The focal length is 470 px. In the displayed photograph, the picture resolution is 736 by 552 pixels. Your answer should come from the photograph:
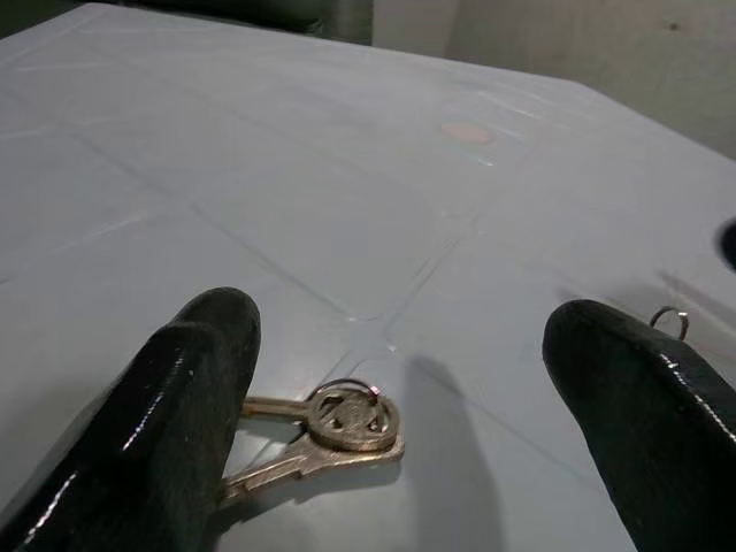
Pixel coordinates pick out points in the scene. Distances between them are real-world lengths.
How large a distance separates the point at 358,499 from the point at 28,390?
0.09m

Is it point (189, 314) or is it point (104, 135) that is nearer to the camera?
point (189, 314)

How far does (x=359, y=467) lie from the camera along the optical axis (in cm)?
12.0

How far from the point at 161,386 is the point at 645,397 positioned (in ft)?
0.23

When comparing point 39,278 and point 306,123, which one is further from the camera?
point 306,123

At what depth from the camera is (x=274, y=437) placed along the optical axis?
0.12 m

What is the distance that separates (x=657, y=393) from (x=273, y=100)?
0.37m

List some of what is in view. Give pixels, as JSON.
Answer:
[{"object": "thin split ring", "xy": [375, 390]}]

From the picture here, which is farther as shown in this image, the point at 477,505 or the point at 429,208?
the point at 429,208

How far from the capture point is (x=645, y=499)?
0.07 m

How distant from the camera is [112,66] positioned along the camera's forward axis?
1.234 ft

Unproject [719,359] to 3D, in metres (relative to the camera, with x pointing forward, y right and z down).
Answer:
(0.198, 0.149, 0.038)

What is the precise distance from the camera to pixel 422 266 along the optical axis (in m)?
0.21

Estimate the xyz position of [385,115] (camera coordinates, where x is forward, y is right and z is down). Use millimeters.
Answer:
(412, 15, -136)

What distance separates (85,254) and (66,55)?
29.5 cm

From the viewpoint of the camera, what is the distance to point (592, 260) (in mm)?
252

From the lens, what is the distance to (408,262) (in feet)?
0.69

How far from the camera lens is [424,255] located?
0.718 feet
